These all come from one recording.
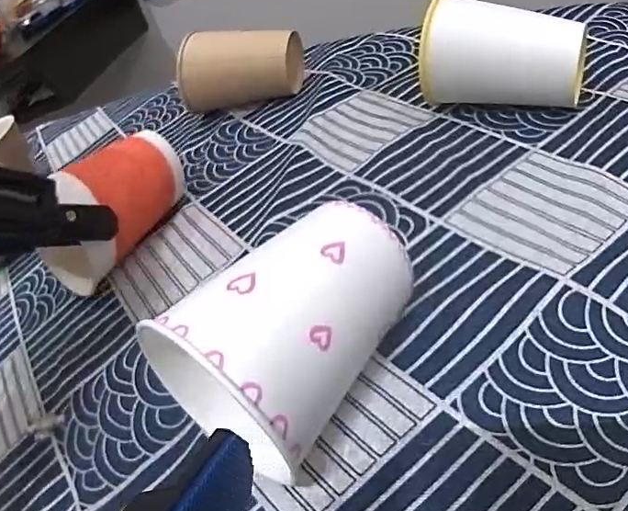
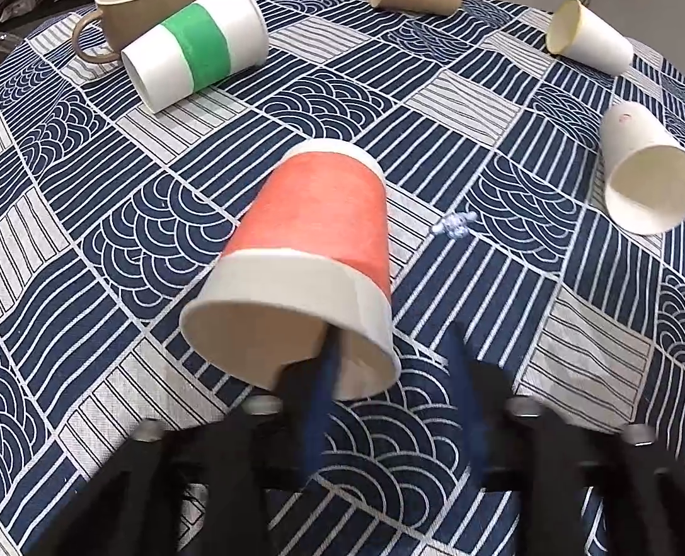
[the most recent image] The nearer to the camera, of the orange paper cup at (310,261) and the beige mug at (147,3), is the orange paper cup.
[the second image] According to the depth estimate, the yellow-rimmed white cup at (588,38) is 28.7 cm from the camera.
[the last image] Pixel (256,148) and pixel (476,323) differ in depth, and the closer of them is pixel (476,323).
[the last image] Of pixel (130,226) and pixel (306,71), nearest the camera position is pixel (130,226).
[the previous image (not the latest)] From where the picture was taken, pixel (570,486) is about 16.0 cm away.
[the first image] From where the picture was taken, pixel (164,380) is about 21.7 cm away.
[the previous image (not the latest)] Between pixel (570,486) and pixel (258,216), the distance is 22.4 cm.
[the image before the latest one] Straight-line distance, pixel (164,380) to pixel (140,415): 4.8 cm.
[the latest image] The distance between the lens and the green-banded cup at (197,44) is 20.4 cm.
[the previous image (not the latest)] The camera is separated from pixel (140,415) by 25.2 cm.
